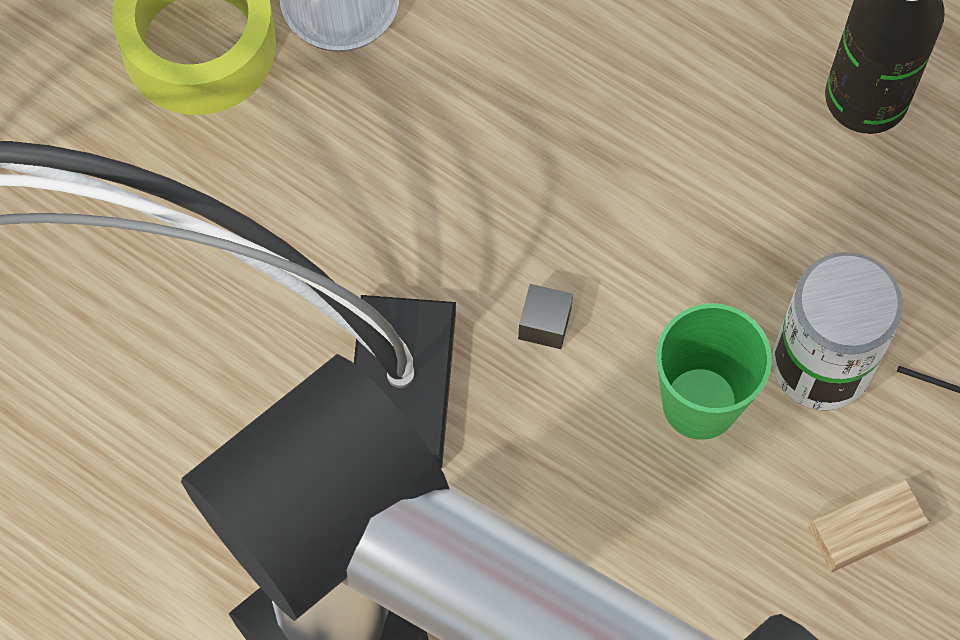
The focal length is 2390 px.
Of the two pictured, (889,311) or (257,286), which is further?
(257,286)

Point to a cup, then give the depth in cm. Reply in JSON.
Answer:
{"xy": [710, 368], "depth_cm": 155.7}

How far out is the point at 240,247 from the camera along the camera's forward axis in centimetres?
133.6

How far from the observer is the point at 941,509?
153.4 centimetres

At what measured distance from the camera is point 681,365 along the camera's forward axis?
5.071ft

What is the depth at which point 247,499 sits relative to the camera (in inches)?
40.23

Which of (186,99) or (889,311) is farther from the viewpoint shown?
(186,99)

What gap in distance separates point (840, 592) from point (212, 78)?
0.528 metres

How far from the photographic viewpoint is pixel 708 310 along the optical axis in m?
1.484

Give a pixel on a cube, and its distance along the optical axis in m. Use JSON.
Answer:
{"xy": [545, 316], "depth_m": 1.546}

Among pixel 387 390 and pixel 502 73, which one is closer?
pixel 387 390

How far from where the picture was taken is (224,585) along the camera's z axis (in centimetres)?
151.5

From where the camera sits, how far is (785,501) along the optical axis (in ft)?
5.036

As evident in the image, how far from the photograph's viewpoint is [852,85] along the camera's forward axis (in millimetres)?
1568

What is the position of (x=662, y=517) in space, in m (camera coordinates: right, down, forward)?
(0.117, 0.126, 1.531)

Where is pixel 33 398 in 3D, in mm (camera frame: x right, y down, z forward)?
(-290, 51, 1556)

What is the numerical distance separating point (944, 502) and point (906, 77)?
0.900 feet

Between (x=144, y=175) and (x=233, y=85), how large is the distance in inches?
9.45

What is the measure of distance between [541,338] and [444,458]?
0.330 feet
